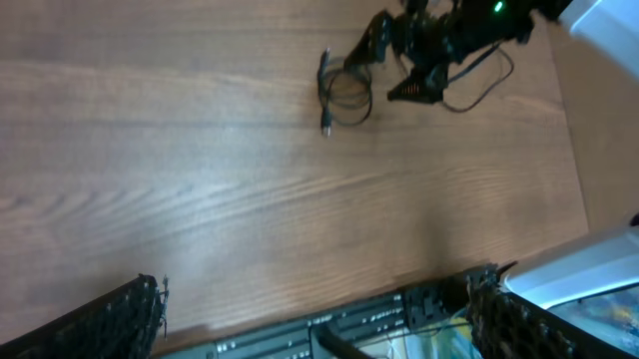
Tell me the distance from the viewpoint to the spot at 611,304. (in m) 0.829 metres
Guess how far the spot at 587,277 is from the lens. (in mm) 337 millimetres
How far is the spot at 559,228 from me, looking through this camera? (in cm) 79.0 centimetres
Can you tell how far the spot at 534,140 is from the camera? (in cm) 79.7 centimetres
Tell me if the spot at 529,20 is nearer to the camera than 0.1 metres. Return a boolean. false
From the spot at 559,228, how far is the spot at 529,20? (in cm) 64.9 centimetres
